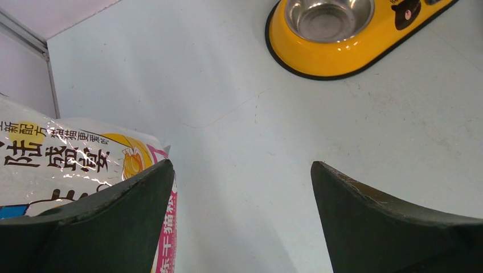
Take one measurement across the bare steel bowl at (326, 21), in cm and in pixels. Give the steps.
Actual span ~ 12.6 cm
Opposite edges: (286, 21), (369, 21)
Span in the image = 369 - 286 = 83 px
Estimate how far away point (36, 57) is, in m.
0.576
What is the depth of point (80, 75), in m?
0.520
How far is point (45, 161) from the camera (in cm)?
22.6
